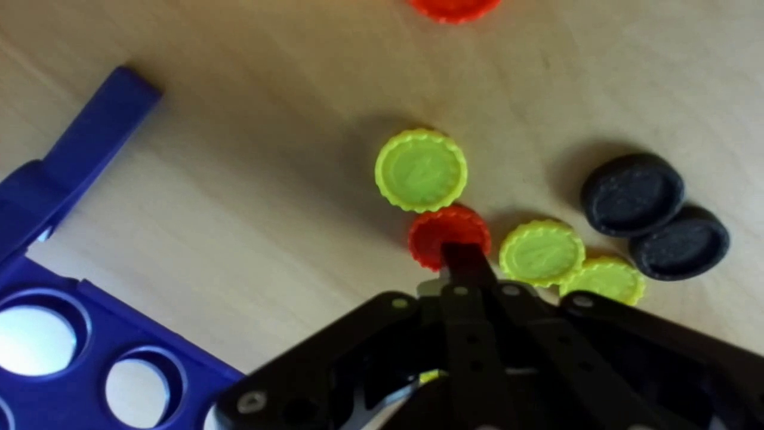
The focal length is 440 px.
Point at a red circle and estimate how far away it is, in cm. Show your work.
Position in the image: (428, 236)
Edges: (408, 249), (486, 224)
Apparent size = sqrt((486 - 408)^2 + (249 - 224)^2) = 82 px
True size ≈ 3.2 cm
Depth = focal length * true size / apparent size = 440 * 3.2 / 82 = 17.2 cm
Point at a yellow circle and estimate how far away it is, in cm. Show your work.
Position in the image: (421, 171)
Edges: (375, 163), (467, 178)
Apparent size = sqrt((467 - 375)^2 + (178 - 163)^2) = 93 px
True size ≈ 3.2 cm
Depth = focal length * true size / apparent size = 440 * 3.2 / 93 = 15.1 cm
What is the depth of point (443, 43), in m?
0.129
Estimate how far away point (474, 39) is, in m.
0.127
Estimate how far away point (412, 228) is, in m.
0.169
